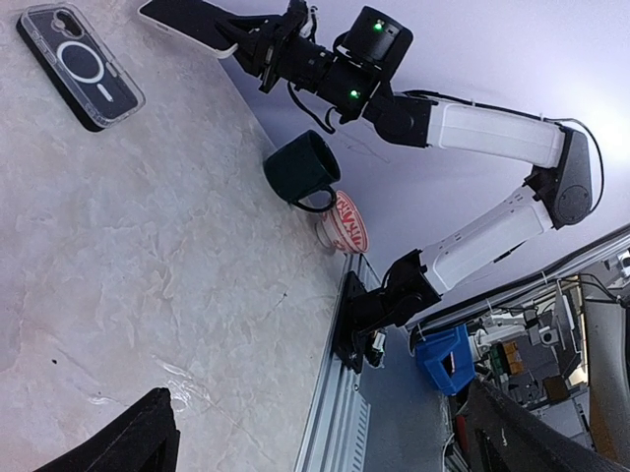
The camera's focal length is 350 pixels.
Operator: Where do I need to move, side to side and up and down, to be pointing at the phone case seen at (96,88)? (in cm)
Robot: Left by 19.9cm / up by 9.6cm
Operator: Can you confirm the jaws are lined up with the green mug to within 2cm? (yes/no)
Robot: No
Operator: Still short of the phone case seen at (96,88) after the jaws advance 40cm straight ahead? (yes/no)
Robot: No
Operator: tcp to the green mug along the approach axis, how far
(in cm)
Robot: Around 42.1cm
